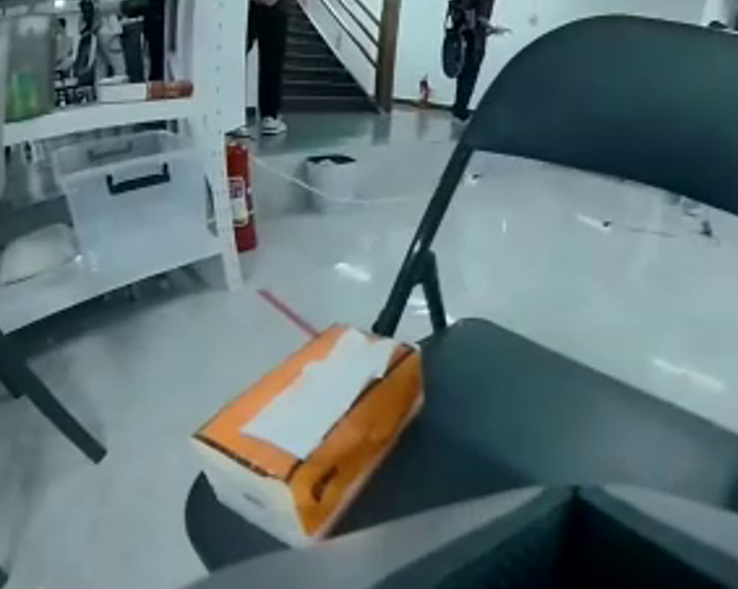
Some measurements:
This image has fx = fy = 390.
Q1. Point (384, 360) or point (601, 199): which one is farther away from the camera?
A1. point (601, 199)

Q2. Depth reading at point (616, 261) in meters? Number only.
A2. 1.57

Q3. Which one is farther, camera-wise: point (228, 259) or point (718, 407)?
A3. point (228, 259)

Q4. Let me know the depth of point (700, 87). Use meters. Number only.
A4. 0.24

Q5. Say the depth of point (353, 110). Use meters. Number only.
A5. 4.26

Q6. Estimate the distance that separates point (700, 87) and point (616, 261). Use meters. Number only.
A6. 1.58

